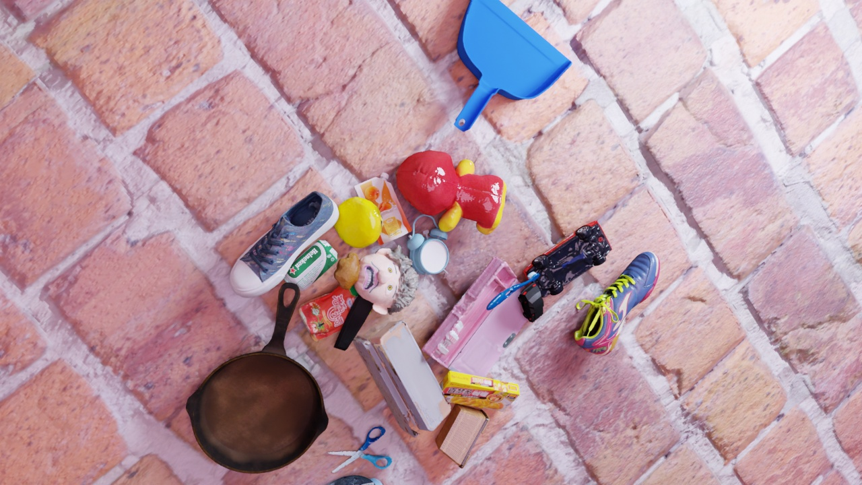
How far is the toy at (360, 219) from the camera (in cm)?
113.2
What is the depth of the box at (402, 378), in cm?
116.7
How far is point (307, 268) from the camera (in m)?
1.093
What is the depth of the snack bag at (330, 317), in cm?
115.4
